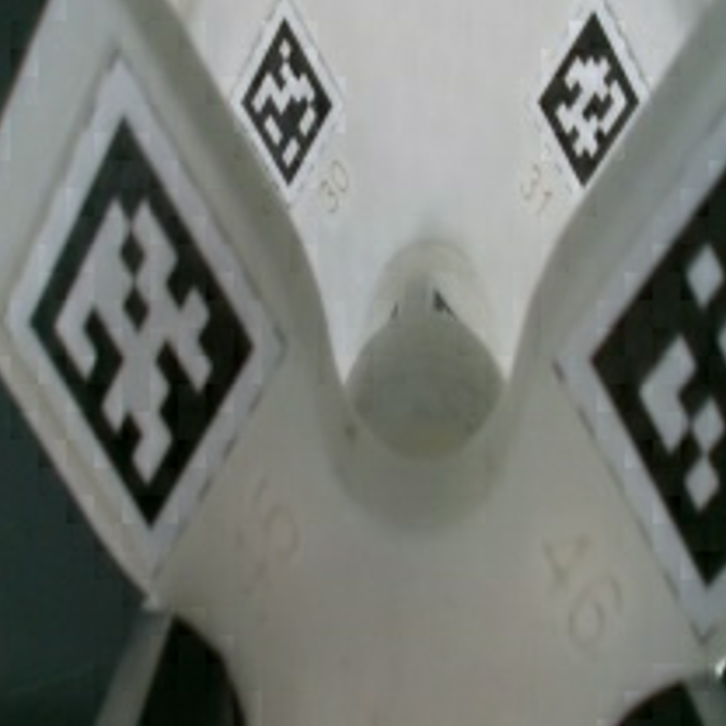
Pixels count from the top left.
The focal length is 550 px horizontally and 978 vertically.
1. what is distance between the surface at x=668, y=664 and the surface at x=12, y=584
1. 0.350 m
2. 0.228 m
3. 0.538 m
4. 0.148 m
2.
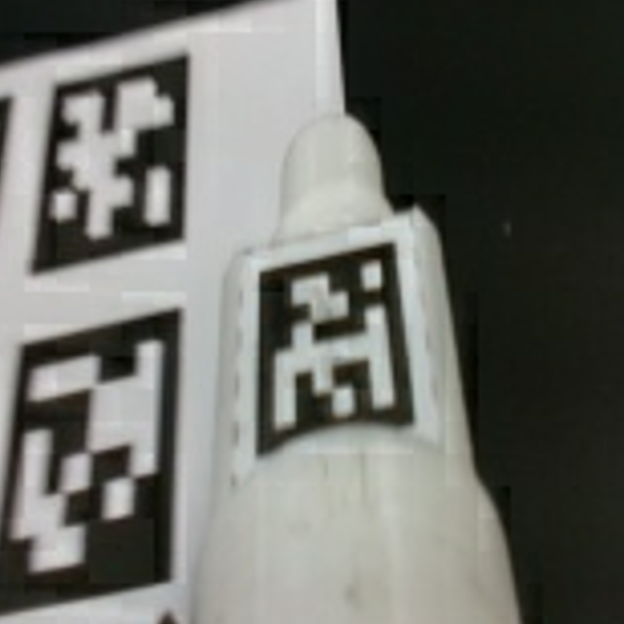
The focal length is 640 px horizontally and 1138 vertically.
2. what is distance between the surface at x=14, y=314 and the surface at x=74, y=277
0.018 m.
